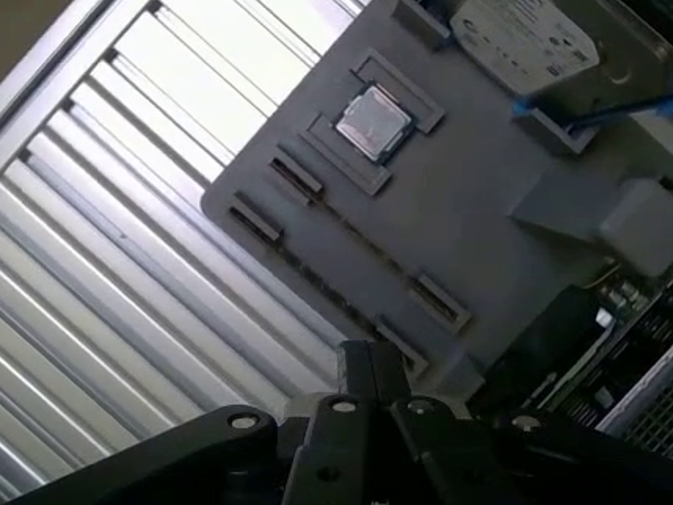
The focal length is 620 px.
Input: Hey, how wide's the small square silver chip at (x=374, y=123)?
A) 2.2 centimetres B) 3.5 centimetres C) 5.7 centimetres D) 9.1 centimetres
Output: B
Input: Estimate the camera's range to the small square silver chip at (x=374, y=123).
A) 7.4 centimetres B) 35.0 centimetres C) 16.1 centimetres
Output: B
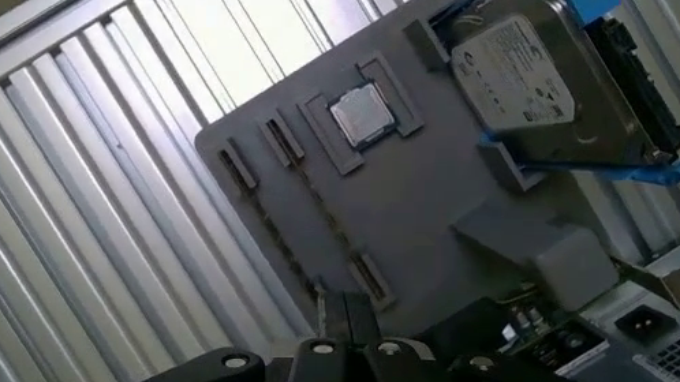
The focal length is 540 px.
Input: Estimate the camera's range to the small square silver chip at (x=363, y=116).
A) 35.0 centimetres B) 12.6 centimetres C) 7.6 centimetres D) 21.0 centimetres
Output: A
